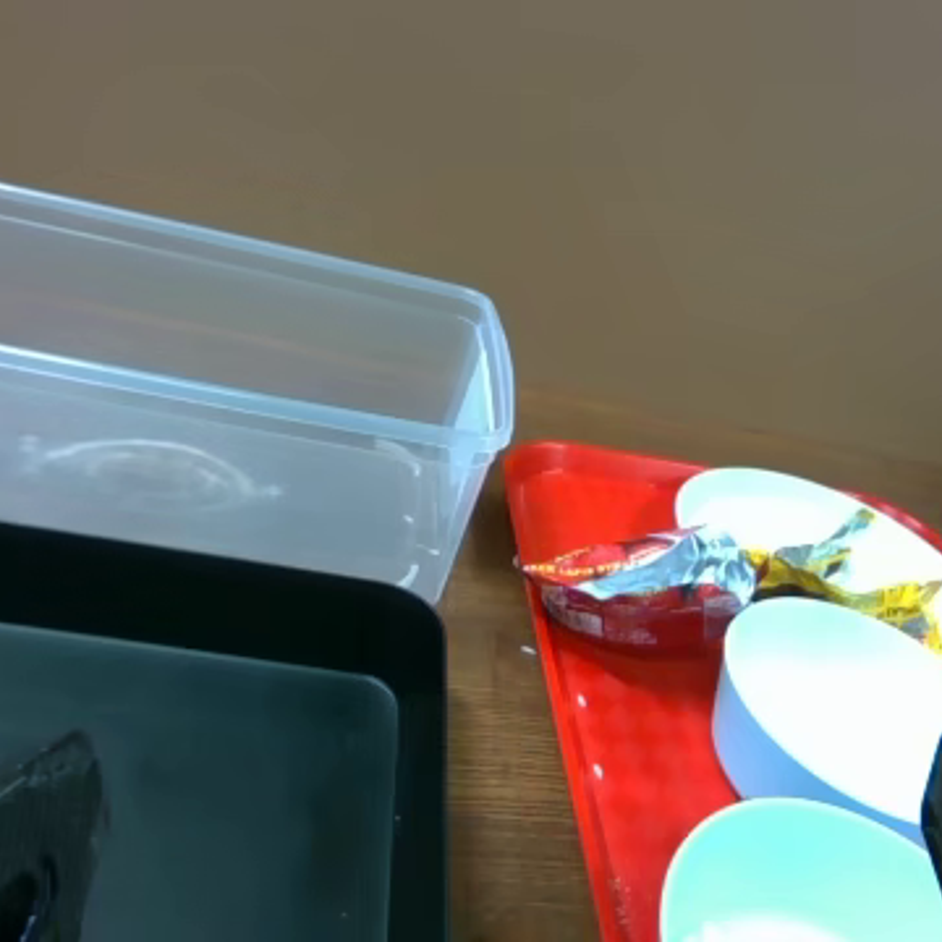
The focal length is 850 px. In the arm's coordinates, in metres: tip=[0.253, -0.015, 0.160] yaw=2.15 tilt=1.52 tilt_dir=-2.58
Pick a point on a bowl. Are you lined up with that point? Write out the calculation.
Bowl: at (791, 872)
Spot straight below the gripper: below the picture
Offset right in the picture ≈ 0.130 m
Offset up in the picture ≈ 0.111 m
Picture right, in the arm's axes = (cos(yaw), sin(yaw)) = (cos(2.15), sin(2.15)) = (-0.547, 0.837)
Picture up, in the arm's axes = (-sin(yaw), cos(yaw)) = (-0.837, -0.547)
Move = offset right × picture right + offset up × picture up = 0.130 × (-0.547, 0.837) + 0.111 × (-0.837, -0.547) = (-0.164, 0.048) m
Target = tip + move = (0.253, -0.015) + (-0.164, 0.048) = (0.089, 0.033) m
Distance to move = √((-0.164)² + 0.048²) = 0.171 m
Lined up (within 0.02 m)? 0.171 ≥ 0.02, so no
